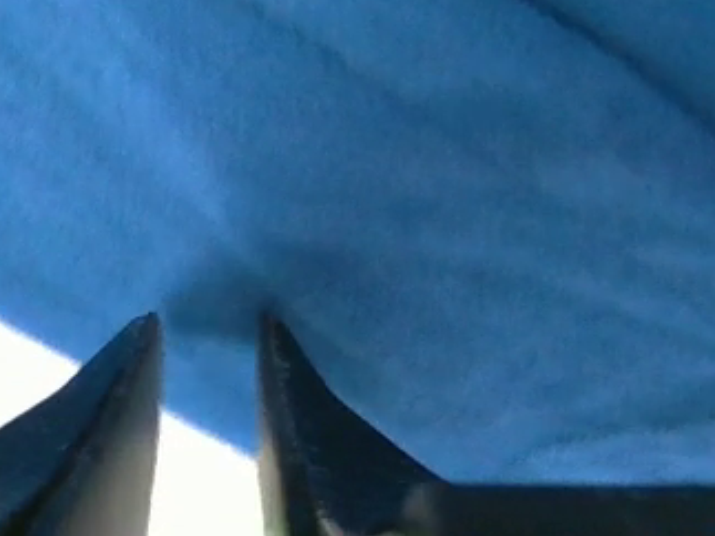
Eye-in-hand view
(1) what is distance of the spot at <29, 129> to the camera
Answer in millimeters. Return JSON.
Solution: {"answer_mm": 126}
(2) Roughly how far is the spot at <465, 410> from the spot at <127, 131> in the actual scene? Answer in millimeters. Return JSON.
Solution: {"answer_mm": 78}
(3) By how much does the camera's distance to the spot at <193, 138> exceed its distance to the spot at <662, 34>? Answer in millimeters. Return JSON.
Solution: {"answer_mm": 21}
(4) What depth would a depth sensor at the camera report for the spot at <465, 410>? Answer in millimeters. Return JSON.
Solution: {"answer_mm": 160}
(5) Could you estimate how far the spot at <127, 131> is from the camera? Answer in millimeters. Return JSON.
Solution: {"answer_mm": 123}
(6) checking depth order, the spot at <242, 280> or the spot at <175, 127> nearer the camera? Return JSON.
Solution: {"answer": "spot at <175, 127>"}
(7) Roughly how far is the spot at <175, 127> from the spot at <662, 34> in the actual scene? Answer in millimeters. Return JSON.
Solution: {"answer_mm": 62}
